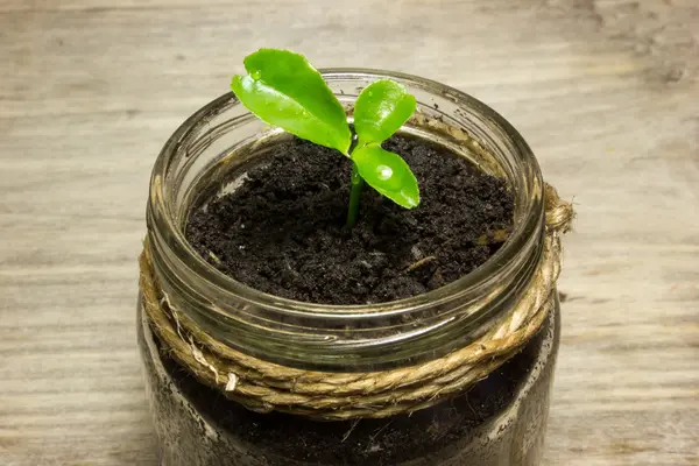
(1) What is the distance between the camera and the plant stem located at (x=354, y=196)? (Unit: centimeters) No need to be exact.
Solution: ~25cm
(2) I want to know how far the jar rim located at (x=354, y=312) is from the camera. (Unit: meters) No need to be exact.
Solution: ~0.22m
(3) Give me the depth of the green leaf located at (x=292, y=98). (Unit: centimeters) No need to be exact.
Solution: ~24cm
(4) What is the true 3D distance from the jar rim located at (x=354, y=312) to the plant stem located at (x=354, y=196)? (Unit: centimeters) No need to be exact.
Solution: ~3cm
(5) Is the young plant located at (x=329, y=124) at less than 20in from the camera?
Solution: Yes
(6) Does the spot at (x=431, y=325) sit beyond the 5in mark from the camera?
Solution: Yes
